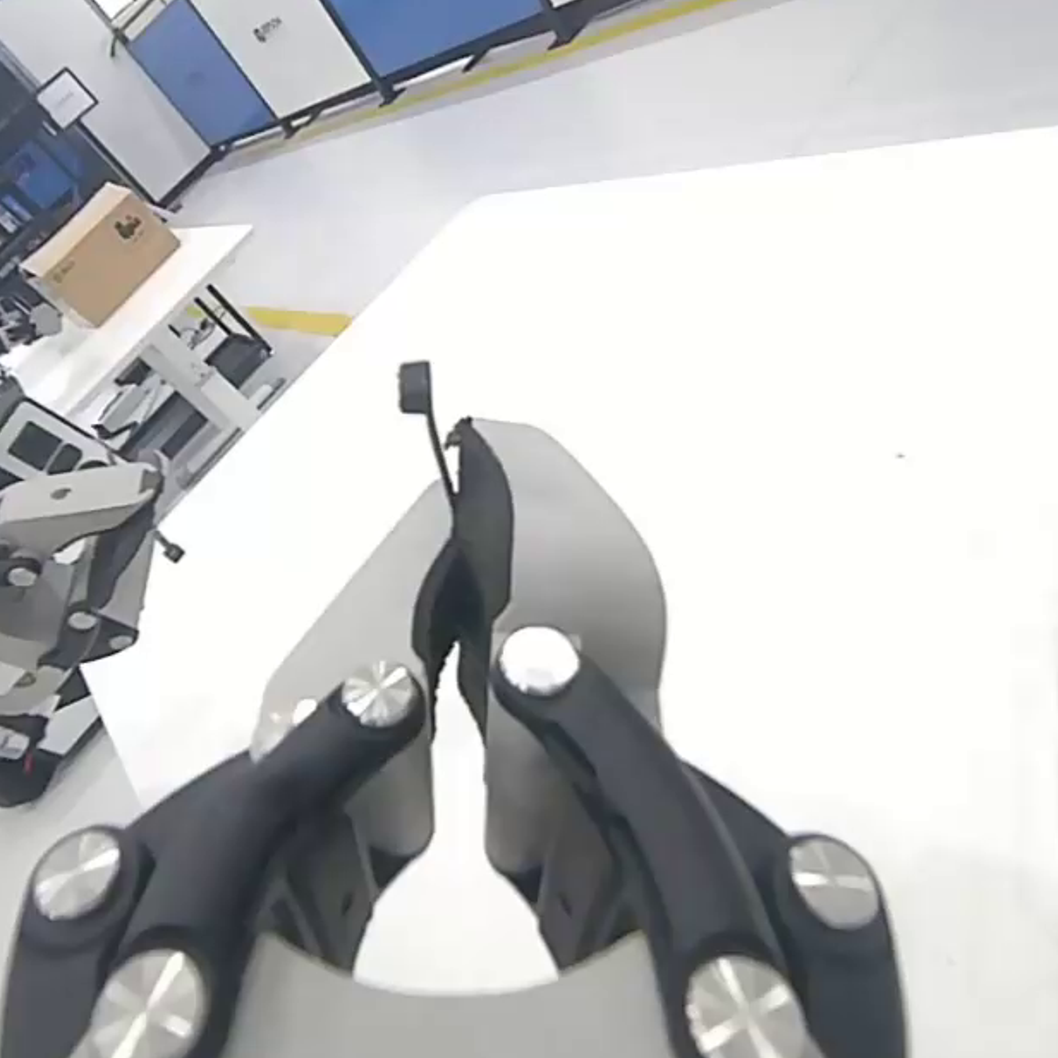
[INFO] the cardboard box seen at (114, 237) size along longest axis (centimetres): 27.2
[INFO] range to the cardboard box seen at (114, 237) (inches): 62.1
